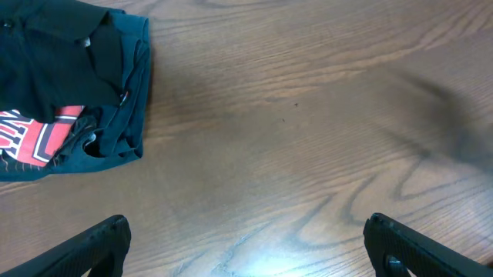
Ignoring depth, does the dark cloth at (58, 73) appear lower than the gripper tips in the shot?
No.
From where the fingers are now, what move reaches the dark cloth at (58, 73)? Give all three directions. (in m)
0.224 metres to the left, 0.013 metres up and 0.226 metres forward in the hand's frame.
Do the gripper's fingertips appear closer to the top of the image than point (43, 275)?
Yes.
